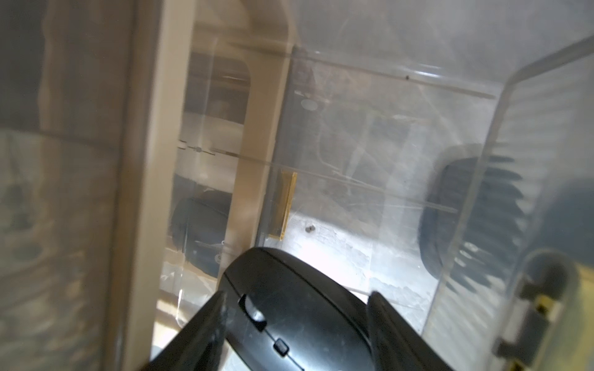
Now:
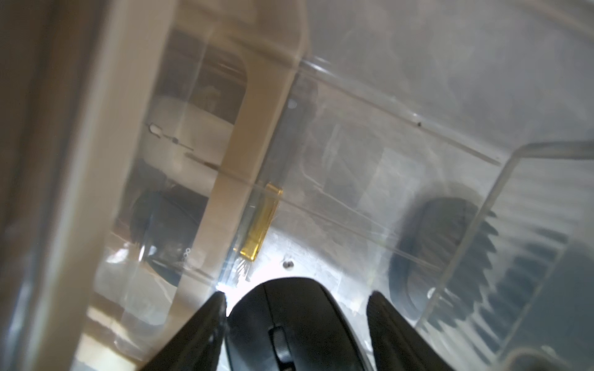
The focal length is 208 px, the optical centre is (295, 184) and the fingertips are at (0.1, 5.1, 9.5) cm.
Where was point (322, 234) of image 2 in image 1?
[347, 215]
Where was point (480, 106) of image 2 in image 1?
[478, 52]
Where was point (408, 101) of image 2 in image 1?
[404, 61]
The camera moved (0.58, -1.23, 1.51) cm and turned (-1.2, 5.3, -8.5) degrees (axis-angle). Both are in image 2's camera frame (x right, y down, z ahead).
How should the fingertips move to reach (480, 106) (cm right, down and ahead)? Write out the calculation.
Match in image 1: (478, 52)
Lens distortion: small, but non-square pixels can throw off triangulation
Depth ≈ 16.3 cm
Right of the camera ≈ 14.5 cm
Down from the camera ≈ -5.8 cm
Offset = (right, down, depth) - fingertips = (14.5, -5.8, 16.3) - (0.1, 5.1, 9.5) = (14.4, -10.9, 6.8) cm
Between the fingers? no
